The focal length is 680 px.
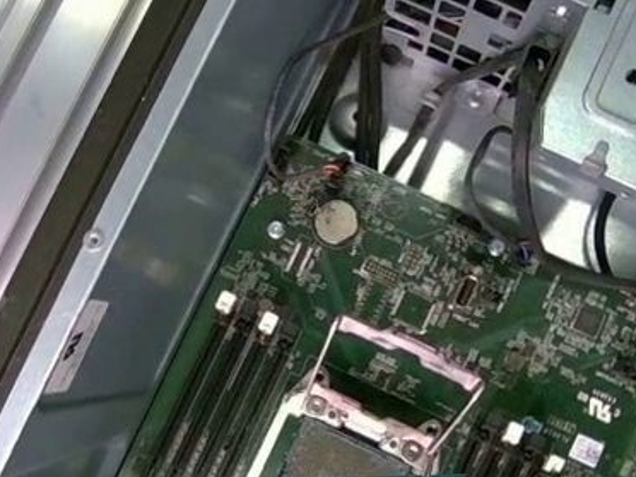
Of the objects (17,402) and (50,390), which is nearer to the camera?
(17,402)

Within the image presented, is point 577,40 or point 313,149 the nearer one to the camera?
point 577,40

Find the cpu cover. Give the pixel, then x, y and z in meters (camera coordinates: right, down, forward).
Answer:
(375, 412), at (0.025, 0.077, 0.293)

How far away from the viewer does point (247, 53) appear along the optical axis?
0.750 feet

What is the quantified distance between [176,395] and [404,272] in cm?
11.7

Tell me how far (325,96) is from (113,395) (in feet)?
0.570

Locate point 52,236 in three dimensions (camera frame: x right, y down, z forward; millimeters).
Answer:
(-63, 0, 163)

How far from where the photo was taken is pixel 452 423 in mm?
258

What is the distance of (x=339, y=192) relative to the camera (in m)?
0.315

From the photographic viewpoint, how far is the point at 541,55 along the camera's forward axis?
26.1 cm

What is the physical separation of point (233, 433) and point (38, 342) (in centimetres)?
15.5

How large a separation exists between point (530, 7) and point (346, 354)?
15.9cm

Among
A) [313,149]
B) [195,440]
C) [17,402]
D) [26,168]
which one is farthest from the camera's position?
[26,168]

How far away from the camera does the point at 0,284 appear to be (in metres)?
0.337

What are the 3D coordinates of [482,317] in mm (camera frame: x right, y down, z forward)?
(75, 36, 303)

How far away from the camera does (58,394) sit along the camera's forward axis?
199 mm

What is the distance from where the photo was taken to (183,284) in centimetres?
27.9

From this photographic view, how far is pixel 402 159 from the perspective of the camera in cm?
33.1
